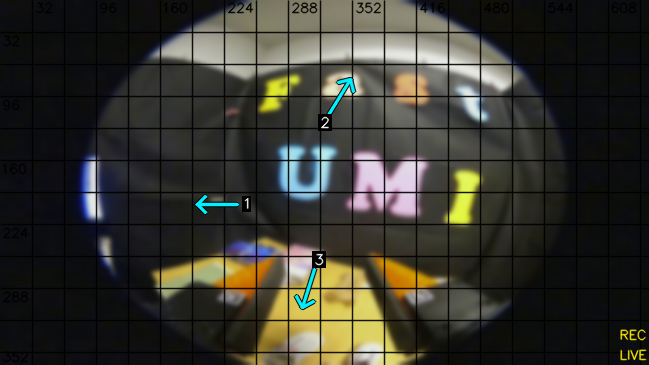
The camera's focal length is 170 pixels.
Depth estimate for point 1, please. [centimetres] 85.1
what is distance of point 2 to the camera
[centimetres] 74.1
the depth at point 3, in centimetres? 42.5
